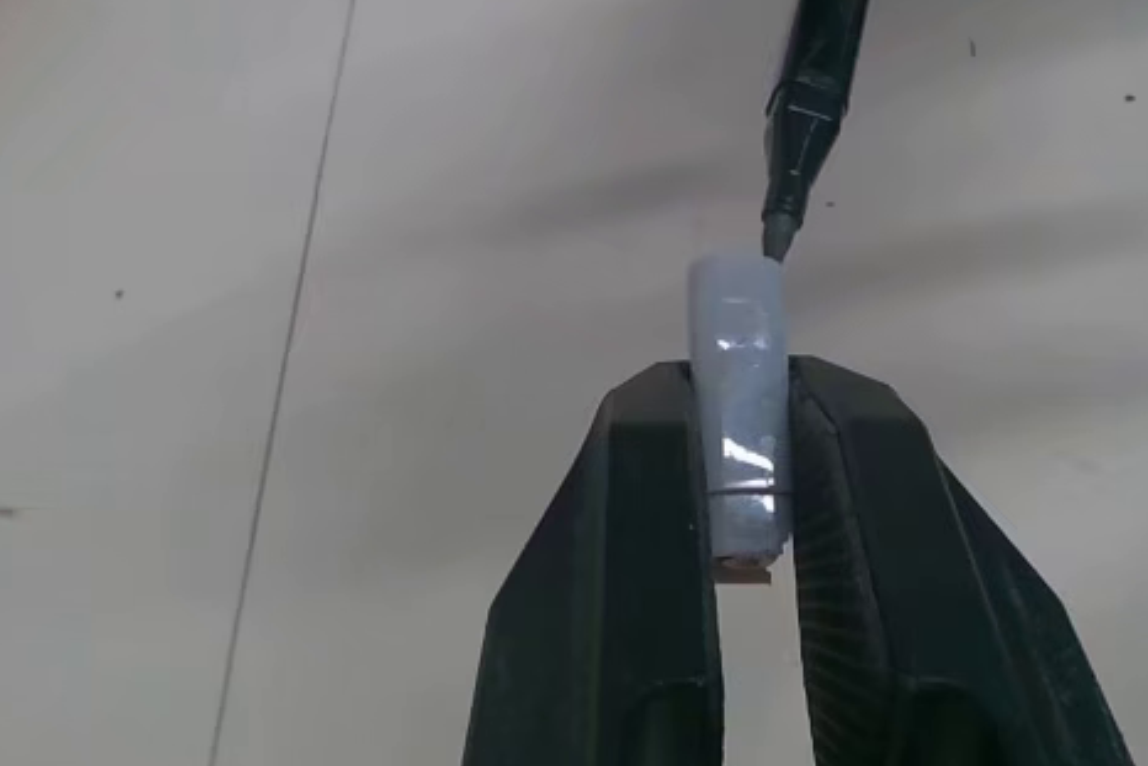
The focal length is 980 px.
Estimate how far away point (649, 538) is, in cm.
6.9
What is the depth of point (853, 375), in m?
0.09
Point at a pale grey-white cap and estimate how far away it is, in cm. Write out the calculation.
Position in the image: (740, 387)
Edges: (732, 255), (751, 569)
Apparent span = sqrt((751 - 732)**2 + (569 - 255)**2) = 315 px
Actual span ~ 3.1 cm
Distance = focal length * actual span / apparent span = 980 * 3.1 / 315 = 9.6 cm
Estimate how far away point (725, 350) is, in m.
0.09
